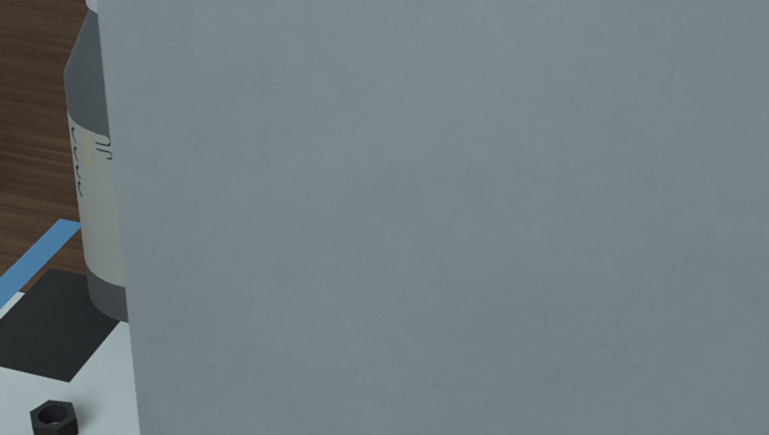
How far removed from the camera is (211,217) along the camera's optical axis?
0.922ft

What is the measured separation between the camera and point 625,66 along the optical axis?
0.23 metres

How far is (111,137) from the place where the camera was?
281mm

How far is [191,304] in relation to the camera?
296 mm

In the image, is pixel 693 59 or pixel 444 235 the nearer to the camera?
pixel 693 59

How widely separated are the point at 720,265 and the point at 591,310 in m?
0.03

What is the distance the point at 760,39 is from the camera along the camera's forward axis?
21.7cm

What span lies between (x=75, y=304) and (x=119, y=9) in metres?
0.22

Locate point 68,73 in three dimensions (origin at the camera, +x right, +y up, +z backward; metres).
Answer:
(-0.100, 0.045, -0.416)

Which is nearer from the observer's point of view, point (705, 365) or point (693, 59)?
point (693, 59)

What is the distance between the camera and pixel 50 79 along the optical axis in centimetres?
60.9

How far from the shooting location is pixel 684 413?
0.26 m

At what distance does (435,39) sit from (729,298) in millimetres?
72

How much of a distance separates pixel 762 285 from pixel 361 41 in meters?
0.09

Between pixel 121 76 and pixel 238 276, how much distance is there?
5.0 centimetres

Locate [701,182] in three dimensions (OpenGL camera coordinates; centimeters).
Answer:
(5.6, 0.6, -23.4)

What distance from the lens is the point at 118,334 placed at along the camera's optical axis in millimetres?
445

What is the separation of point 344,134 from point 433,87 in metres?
0.02

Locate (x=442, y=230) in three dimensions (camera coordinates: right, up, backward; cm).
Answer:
(1.2, -0.3, -26.0)

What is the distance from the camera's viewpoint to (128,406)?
16.28 inches
